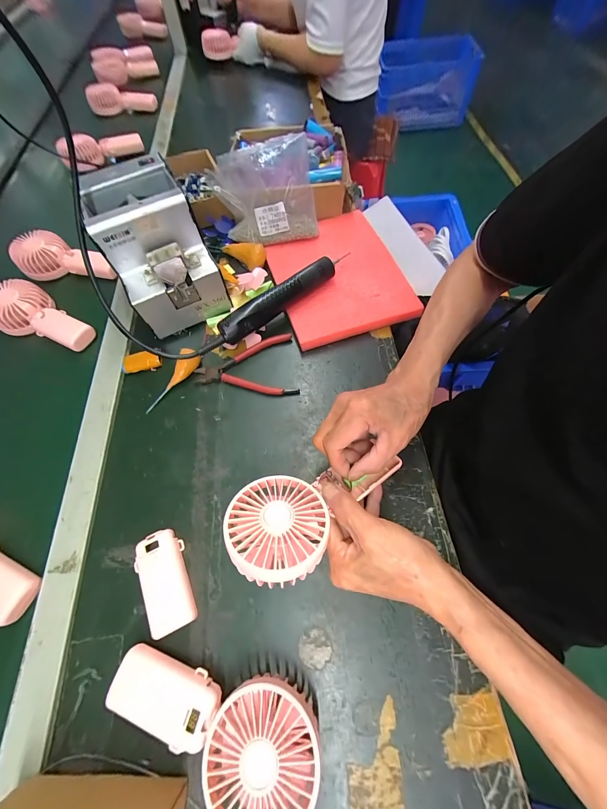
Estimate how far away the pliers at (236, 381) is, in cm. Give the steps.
Edges: (197, 380), (291, 336)
True size parallel to the image plane ≈ 14.9 cm
Size in pixels = √((291 − 197)² + (380 − 336)²) = 104 px
Focal length ≈ 290 px
Distance = focal length × true size ÷ size in pixels = 290 × 14.9 ÷ 104 = 41.5 cm
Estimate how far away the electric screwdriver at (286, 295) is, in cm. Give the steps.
Edges: (219, 333), (340, 260)
True size parallel to the image plane ≈ 21.2 cm
Size in pixels = √((340 − 219)² + (333 − 260)²) = 141 px
Distance = focal length × true size ÷ size in pixels = 290 × 21.2 ÷ 141 = 43.6 cm
